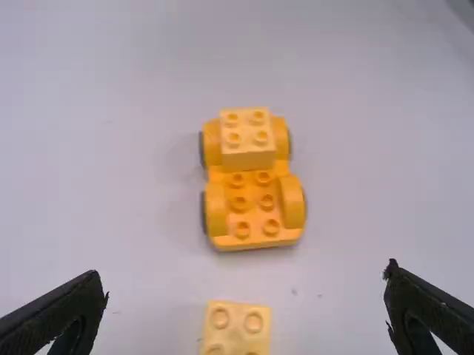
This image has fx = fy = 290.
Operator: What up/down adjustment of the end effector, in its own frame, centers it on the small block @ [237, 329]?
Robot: down by 0.047 m
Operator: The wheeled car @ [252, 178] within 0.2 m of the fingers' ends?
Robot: yes
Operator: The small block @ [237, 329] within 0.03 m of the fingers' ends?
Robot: no
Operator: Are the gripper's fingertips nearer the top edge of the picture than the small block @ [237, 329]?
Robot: yes
